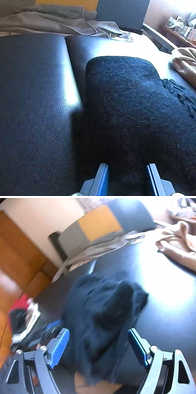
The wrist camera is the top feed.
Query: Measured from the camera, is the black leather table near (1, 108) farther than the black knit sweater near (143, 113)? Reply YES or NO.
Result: YES.
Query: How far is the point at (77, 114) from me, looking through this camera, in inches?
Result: About 7.9in.
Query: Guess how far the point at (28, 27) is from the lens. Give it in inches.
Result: Approximately 24.1in.
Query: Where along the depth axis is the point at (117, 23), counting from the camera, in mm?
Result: It's 940mm away.
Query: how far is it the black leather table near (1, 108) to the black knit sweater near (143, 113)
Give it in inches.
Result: Roughly 7.1in in a straight line.
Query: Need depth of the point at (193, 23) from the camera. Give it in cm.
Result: Approximately 126.3cm.
